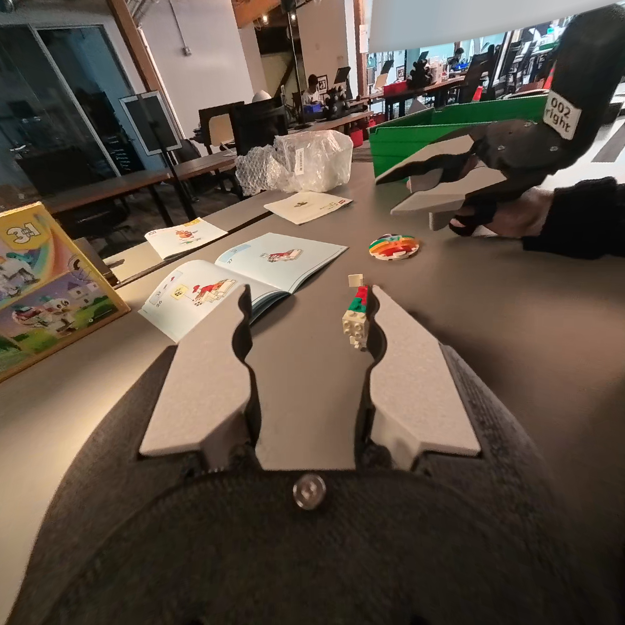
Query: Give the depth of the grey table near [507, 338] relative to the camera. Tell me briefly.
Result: The grey table near [507, 338] is at a depth of 8.4 inches.
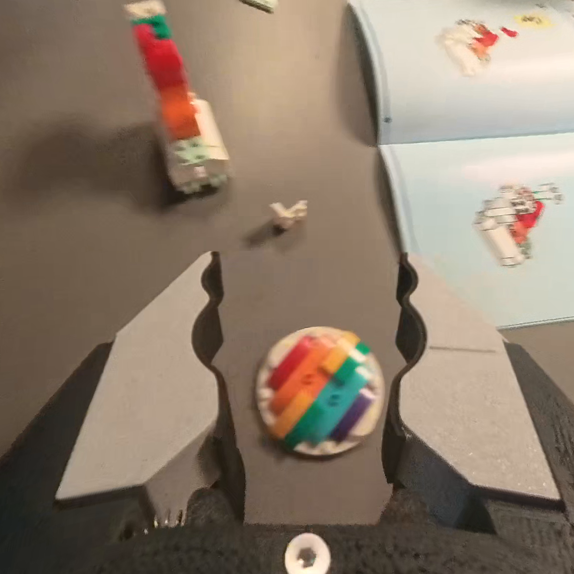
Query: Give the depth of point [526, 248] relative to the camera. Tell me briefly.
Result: Point [526, 248] is at a depth of 8.8 inches.
